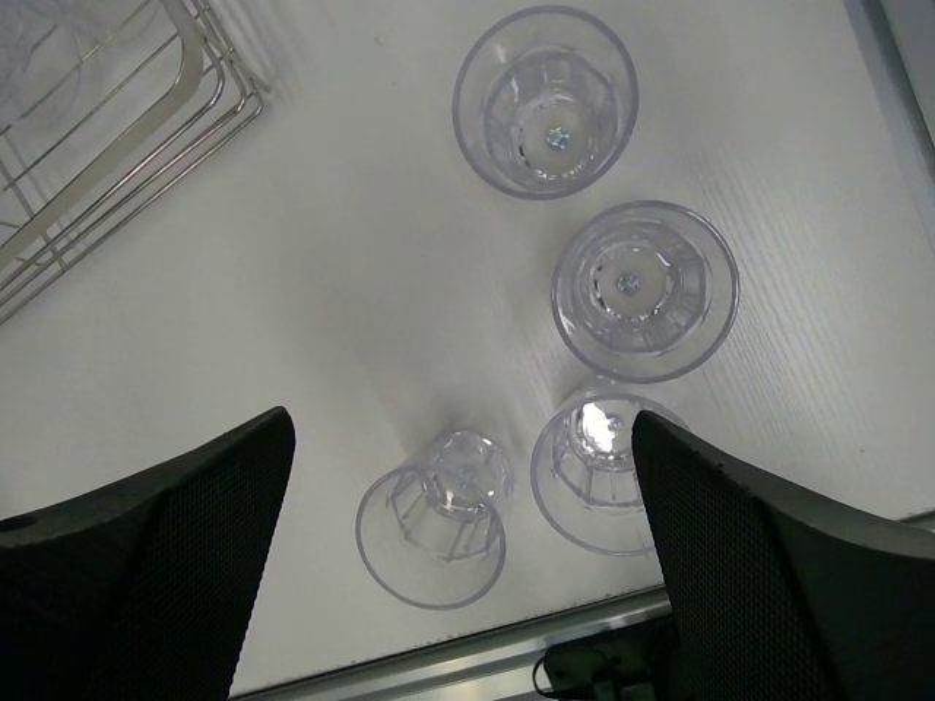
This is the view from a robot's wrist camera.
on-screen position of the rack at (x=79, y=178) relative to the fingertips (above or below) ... above
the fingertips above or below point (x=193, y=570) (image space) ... above
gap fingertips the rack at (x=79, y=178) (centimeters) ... 28.8
